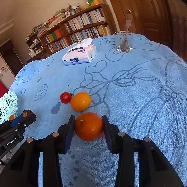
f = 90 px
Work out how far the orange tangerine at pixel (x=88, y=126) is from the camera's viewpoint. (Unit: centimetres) 9.5 centimetres
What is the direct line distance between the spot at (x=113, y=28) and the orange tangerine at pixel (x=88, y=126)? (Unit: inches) 50.5 inches
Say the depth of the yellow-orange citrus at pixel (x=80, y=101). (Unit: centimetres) 16.9 centimetres
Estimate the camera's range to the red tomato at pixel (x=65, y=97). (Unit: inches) 8.1 inches
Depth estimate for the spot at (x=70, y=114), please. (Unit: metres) 0.189 metres
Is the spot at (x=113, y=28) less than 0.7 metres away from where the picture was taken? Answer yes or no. no
